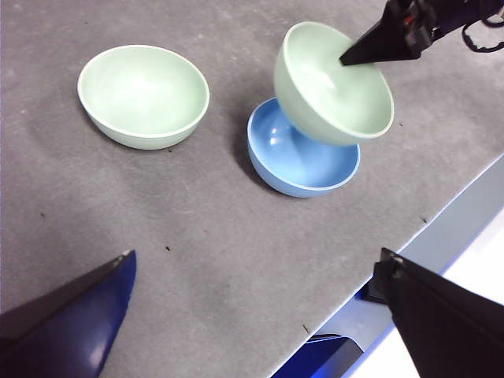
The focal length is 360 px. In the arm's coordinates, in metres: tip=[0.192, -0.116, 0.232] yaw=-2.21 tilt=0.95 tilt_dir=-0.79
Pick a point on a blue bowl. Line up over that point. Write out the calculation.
Blue bowl: pixel (304, 161)
Spot straight below the gripper: (206, 357)
Error right in the image ~ 0.106 m
Error up in the image ~ 0.227 m
Image right, in the arm's axes = (cos(yaw), sin(yaw)) = (cos(-2.21), sin(-2.21)) = (-0.597, -0.803)
Image up, in the arm's axes = (-sin(yaw), cos(yaw)) = (0.803, -0.597)
Move = error right * image right + error up * image up = 0.106 * (-0.597, -0.803) + 0.227 * (0.803, -0.597) = (0.119, -0.221) m
New position = tip + move = (0.192, -0.116) + (0.119, -0.221) = (0.311, -0.337) m
Distance to move = sqrt(0.119**2 + (-0.221)**2) = 0.251 m
Lined up already (within 0.02 m)? 0.251 >= 0.02, so no
